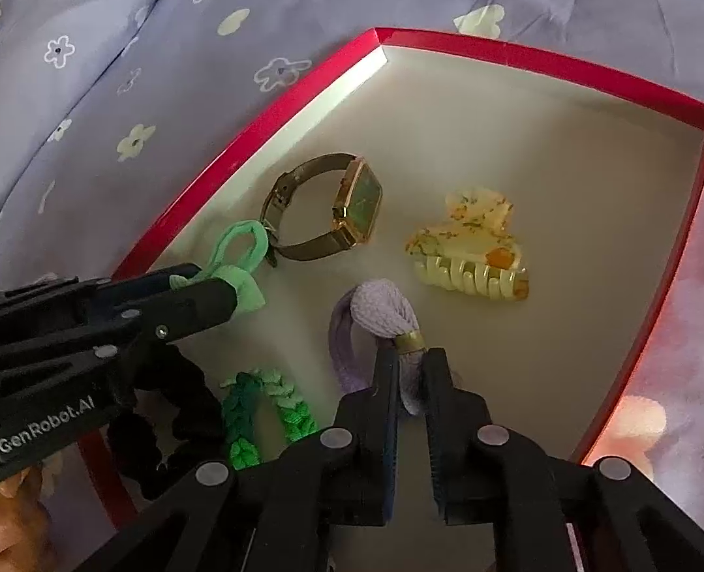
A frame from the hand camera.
Which object lies further away from the lens, the spot at [362, 61] or the black scrunchie @ [169, 418]?
A: the spot at [362, 61] B: the black scrunchie @ [169, 418]
A
Estimate the distance between the camera and the spot at [676, 57].
A: 303 mm B: 142 mm C: 648 mm
B
If I'm looking through this camera, how far away is the spot at [493, 51]?
A: 38 mm B: 83 mm C: 389 mm D: 180 mm
D
How much farther off is the spot at [81, 122] than the spot at [611, 451]?
A: 1066 mm B: 680 mm C: 434 mm D: 277 mm
D
Can you measure the spot at [611, 451] to the black scrunchie @ [169, 418]?
A: 1827 mm B: 172 mm C: 831 mm D: 378 mm
B
Order the spot at [310, 35] and the spot at [382, 256] by distance to the camera: which is closest?
A: the spot at [382, 256] B: the spot at [310, 35]
A
